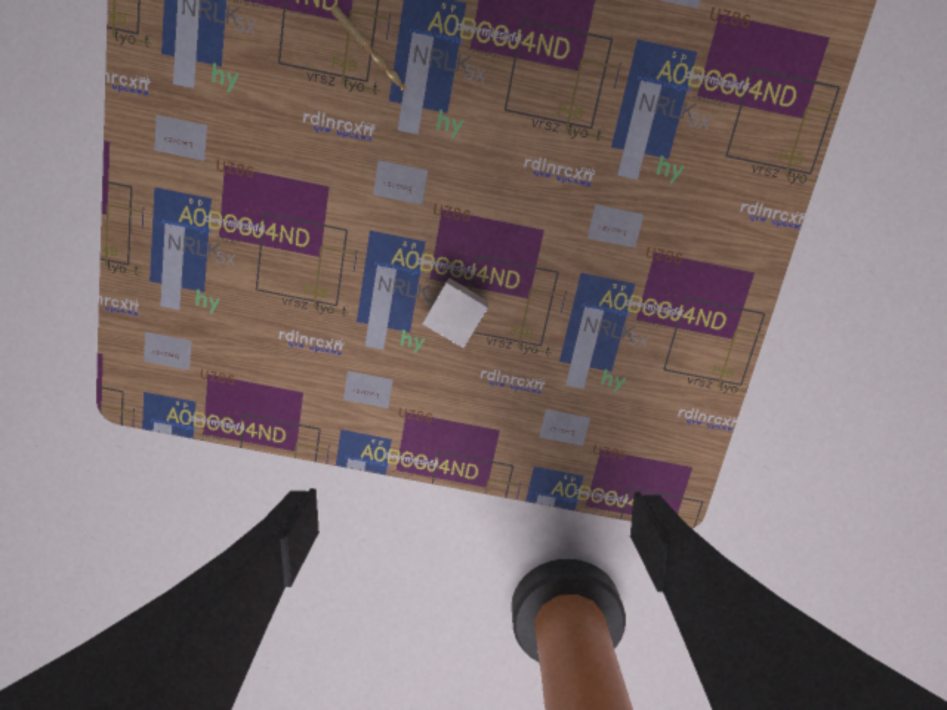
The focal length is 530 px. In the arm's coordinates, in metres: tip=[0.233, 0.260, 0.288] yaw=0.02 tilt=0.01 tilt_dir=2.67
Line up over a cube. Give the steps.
Cube: pixel (456, 312)
Where the gripper would land: (481, 315)
Gap right in the picture ≈ -0.017 m
Gap up in the picture ≈ 0.007 m
Picture right, in the arm's axes = (cos(yaw), sin(yaw)) = (cos(0.02), sin(0.02)) = (1.000, 0.020)
Picture up, in the arm's axes = (-sin(yaw), cos(yaw)) = (-0.020, 1.000)
Move = gap right * picture right + gap up * picture up = -0.017 * (1.000, 0.020) + 0.007 * (-0.020, 1.000) = (-0.017, 0.007) m
Goal = tip + move = (0.233, 0.260) + (-0.017, 0.007) = (0.216, 0.267) m
Length of the move = sqrt((-0.017)^2 + 0.007^2) = 0.018 m
Lined up to begin with (within 0.02 m)? 0.018 < 0.02, so yes
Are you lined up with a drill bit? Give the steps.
Drill bit: pixel (366, 45)
Where the gripper would land: (481, 315)
Gap right in the picture ≈ -0.076 m
Gap up in the picture ≈ 0.175 m
Picture right, in the arm's axes = (cos(yaw), sin(yaw)) = (cos(0.02), sin(0.02)) = (1.000, 0.020)
Picture up, in the arm's axes = (-sin(yaw), cos(yaw)) = (-0.020, 1.000)
Move = gap right * picture right + gap up * picture up = -0.076 * (1.000, 0.020) + 0.175 * (-0.020, 1.000) = (-0.080, 0.173) m
Goal = tip + move = (0.233, 0.260) + (-0.080, 0.173) = (0.153, 0.433) m
Length of the move = sqrt((-0.080)^2 + 0.173^2) = 0.191 m
Lined up (within 0.02 m)? 0.191 >= 0.02, so no
